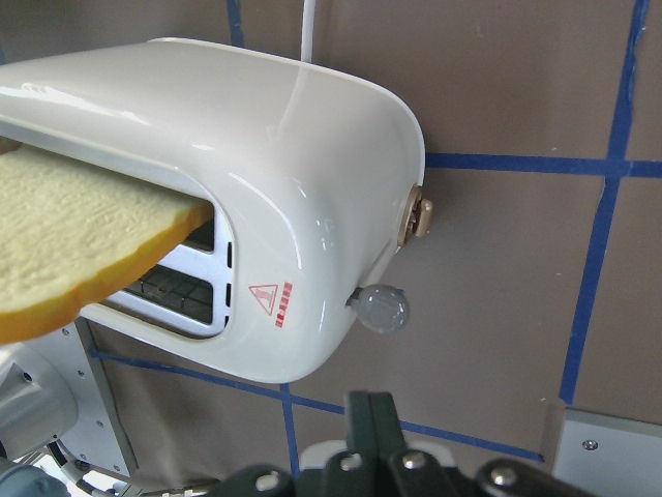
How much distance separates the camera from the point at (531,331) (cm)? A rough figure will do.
I'd say 35 cm.
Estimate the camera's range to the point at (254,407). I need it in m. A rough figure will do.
Roughly 0.49 m from the viewpoint.
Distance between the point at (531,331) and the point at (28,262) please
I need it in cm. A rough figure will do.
roughly 31 cm
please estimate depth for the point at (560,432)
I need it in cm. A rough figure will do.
Close to 37 cm.
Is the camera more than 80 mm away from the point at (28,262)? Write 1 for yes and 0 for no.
1
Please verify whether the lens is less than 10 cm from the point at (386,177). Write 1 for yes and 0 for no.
0
